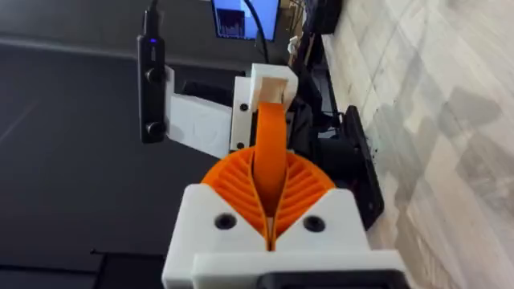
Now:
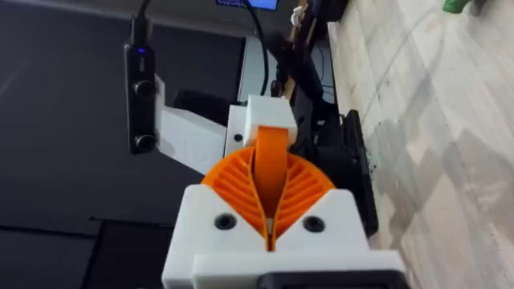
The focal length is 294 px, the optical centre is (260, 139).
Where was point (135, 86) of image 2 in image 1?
[147, 74]
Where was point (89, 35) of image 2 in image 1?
[96, 75]
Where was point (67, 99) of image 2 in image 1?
[73, 135]
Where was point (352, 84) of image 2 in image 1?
[348, 84]
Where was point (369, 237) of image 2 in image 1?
[375, 220]
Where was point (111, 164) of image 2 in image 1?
[114, 198]
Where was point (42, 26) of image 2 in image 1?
[52, 68]
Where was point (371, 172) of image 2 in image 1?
[373, 157]
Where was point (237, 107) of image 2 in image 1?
[242, 79]
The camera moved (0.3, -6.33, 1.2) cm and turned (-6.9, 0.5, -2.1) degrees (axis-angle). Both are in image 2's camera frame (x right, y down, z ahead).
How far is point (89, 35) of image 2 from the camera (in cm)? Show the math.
Match in image 1: (96, 75)
Lens distortion: small
Corrected for the turn = (96, 75) rotated by (6.9, -0.5, 2.1) degrees = (90, 30)
Parallax in y = 30 - 35 = -5 px, too small to triangulate
Estimated depth ≈ 310.3 cm
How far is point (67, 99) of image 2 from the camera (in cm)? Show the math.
Match in image 1: (73, 135)
Lens distortion: small
Corrected for the turn = (73, 135) rotated by (6.9, -0.5, 2.1) degrees = (68, 92)
Parallax in y = 92 - 99 = -7 px, too small to triangulate
Estimated depth ≈ 264.8 cm
